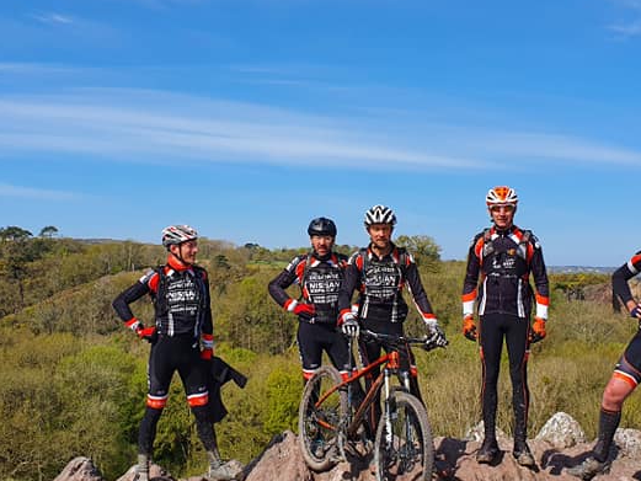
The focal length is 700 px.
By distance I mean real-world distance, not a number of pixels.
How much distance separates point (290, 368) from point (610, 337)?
61.3 feet

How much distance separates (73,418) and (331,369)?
3189 cm

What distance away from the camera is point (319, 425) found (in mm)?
7097

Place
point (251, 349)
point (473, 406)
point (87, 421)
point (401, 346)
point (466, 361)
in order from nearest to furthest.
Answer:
point (401, 346) < point (473, 406) < point (466, 361) < point (87, 421) < point (251, 349)

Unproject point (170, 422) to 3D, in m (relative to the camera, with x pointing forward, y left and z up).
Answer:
(37.14, 7.90, -9.59)

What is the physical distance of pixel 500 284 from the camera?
6713 mm

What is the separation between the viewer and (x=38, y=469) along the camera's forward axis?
3220 centimetres

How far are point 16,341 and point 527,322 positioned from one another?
4825cm

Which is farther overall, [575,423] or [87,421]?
[87,421]

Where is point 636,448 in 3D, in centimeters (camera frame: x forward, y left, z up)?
(770, -339, -224)

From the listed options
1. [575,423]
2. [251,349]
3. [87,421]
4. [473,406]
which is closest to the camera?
[575,423]

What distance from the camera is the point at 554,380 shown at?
862 inches

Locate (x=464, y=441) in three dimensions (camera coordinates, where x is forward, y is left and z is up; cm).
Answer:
(808, -163, -228)

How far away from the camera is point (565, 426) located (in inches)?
380

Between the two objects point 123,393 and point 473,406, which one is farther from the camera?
point 123,393

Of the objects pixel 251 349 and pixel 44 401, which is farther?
pixel 251 349

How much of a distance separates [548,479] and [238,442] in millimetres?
29270

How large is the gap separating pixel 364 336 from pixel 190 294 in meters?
1.86

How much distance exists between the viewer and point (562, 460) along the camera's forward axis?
23.7 feet

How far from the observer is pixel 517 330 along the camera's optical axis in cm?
668

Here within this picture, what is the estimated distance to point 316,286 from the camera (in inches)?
298

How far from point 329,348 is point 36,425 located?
3019 cm

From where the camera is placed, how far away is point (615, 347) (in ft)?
111
